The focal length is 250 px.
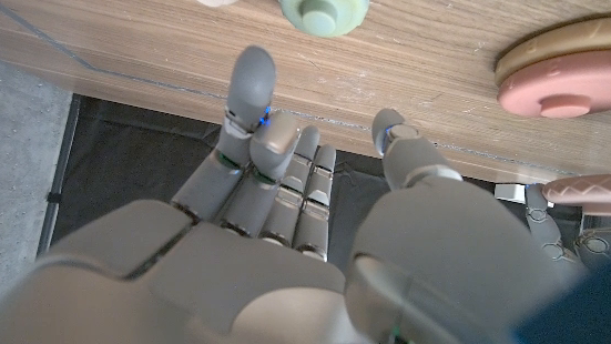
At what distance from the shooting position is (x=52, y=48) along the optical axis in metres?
0.369

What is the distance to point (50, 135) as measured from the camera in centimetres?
62.5

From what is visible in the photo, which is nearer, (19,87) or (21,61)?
(21,61)

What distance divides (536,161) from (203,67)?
0.630 m

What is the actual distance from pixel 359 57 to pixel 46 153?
0.822m

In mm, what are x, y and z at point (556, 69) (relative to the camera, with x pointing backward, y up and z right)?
(-183, 66, 174)

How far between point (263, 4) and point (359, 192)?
2.009 feet

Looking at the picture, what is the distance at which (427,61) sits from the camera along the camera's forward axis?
0.250 meters

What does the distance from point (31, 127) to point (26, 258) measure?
31.8 cm

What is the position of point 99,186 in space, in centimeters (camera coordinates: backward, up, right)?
(-66.9, -3.9, -58.0)

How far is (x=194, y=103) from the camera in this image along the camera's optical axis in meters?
0.527

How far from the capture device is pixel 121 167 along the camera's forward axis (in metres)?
0.676

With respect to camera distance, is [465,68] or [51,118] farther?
[51,118]

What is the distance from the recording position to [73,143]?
0.668 meters

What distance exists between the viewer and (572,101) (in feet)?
0.651

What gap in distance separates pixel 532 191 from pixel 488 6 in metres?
0.174

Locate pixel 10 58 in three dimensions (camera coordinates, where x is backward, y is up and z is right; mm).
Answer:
(-447, 197, -554)

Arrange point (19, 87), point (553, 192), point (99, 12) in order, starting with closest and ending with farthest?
1. point (553, 192)
2. point (99, 12)
3. point (19, 87)

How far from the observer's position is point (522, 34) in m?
0.198

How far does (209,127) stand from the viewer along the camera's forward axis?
0.694 metres

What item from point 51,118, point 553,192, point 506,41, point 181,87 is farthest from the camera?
point 51,118

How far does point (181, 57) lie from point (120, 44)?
3.18 inches

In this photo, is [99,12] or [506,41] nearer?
[506,41]
